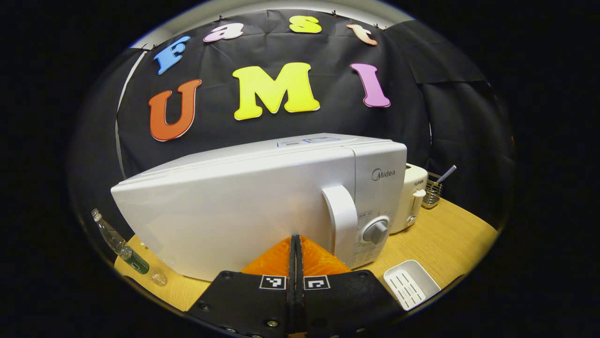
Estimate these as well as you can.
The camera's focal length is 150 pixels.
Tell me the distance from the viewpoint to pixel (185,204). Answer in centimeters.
10.6

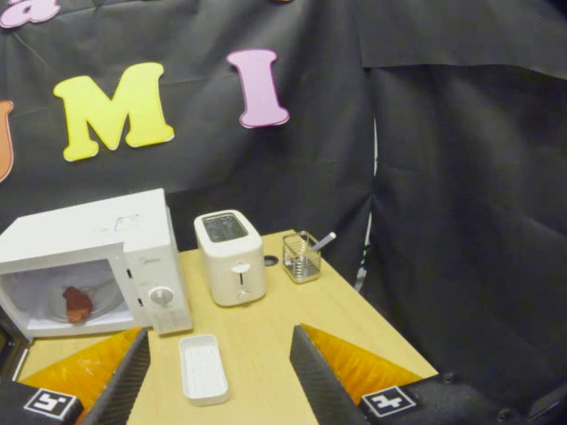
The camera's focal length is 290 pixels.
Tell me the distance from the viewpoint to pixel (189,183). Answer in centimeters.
88.0

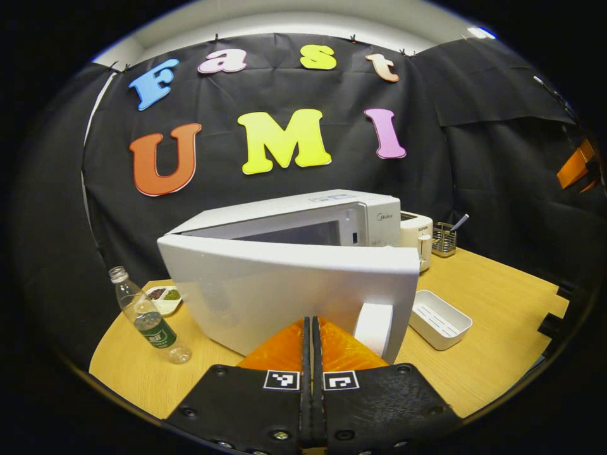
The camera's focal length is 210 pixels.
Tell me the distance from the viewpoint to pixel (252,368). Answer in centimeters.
7.3

